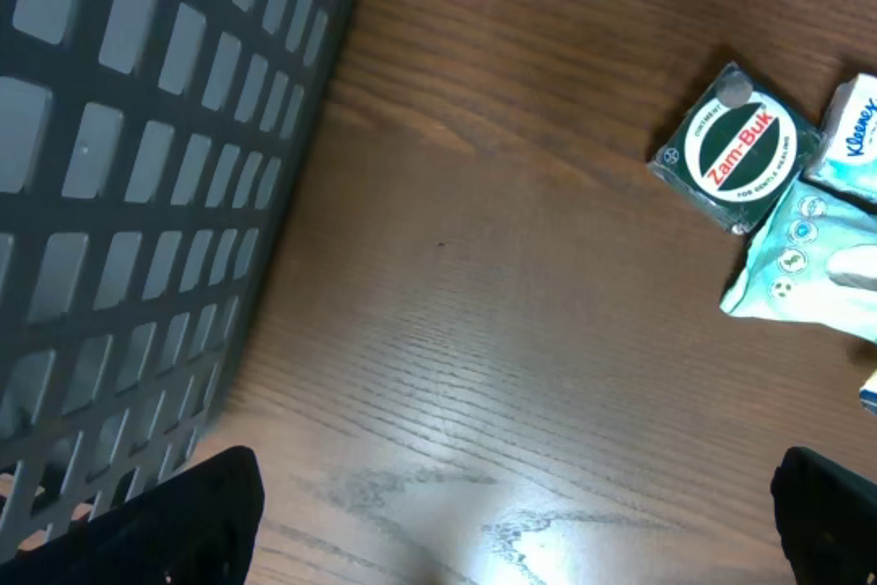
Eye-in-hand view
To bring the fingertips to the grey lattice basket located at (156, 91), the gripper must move ten centimetres left, six centimetres up and nine centimetres forward.
